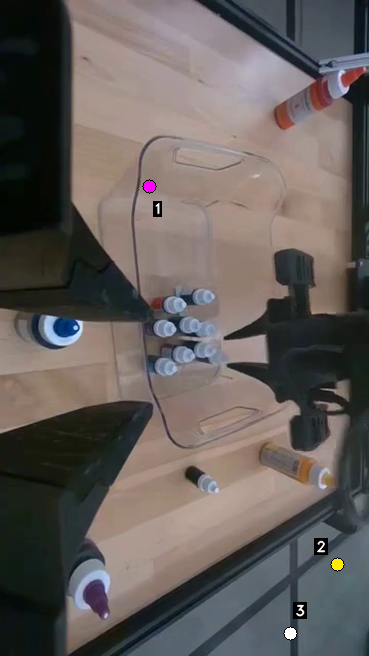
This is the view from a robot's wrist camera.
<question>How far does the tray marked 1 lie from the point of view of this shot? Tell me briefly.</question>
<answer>Around 36.8 centimetres.</answer>
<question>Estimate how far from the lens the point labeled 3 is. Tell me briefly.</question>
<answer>Approximately 212.9 centimetres.</answer>
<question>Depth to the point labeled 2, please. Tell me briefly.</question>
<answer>Approximately 247.3 centimetres.</answer>
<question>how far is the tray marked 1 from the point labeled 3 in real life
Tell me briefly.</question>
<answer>roughly 285.5 centimetres</answer>
